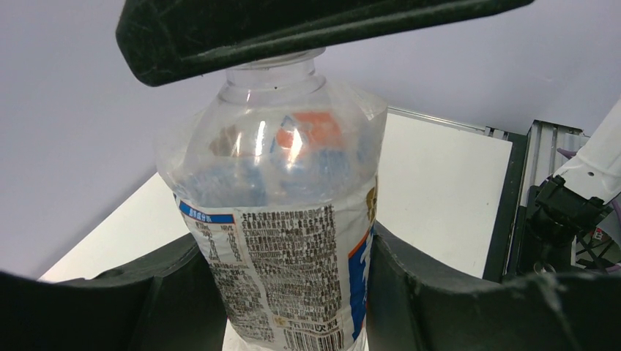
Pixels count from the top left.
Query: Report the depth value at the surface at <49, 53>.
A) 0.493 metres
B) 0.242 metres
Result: A
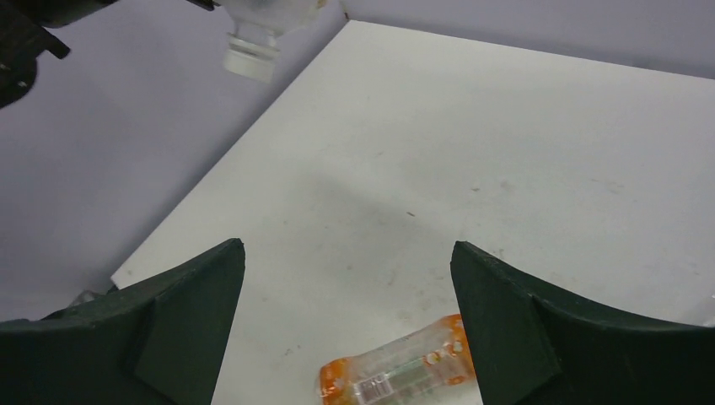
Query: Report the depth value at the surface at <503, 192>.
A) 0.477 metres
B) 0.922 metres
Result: A
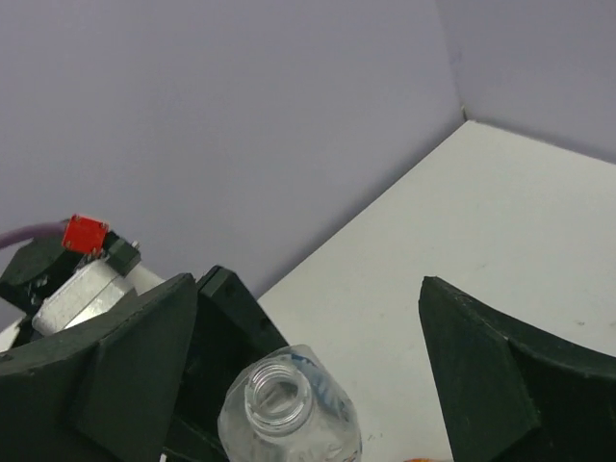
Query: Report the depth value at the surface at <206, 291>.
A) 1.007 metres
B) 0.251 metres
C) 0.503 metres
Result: B
